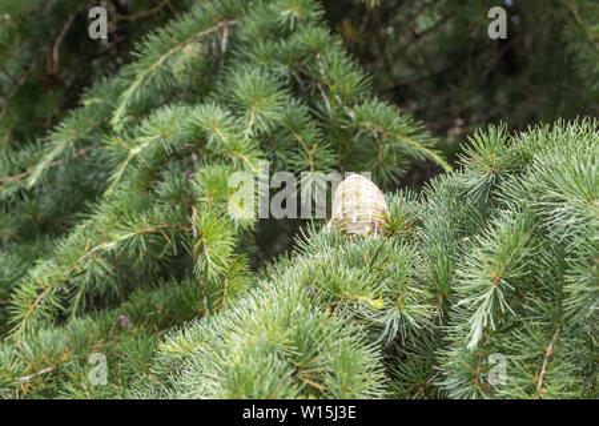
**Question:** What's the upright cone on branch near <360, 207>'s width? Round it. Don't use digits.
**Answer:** Six centimetres

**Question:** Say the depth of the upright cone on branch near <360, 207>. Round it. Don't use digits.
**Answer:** Ninety-two centimetres

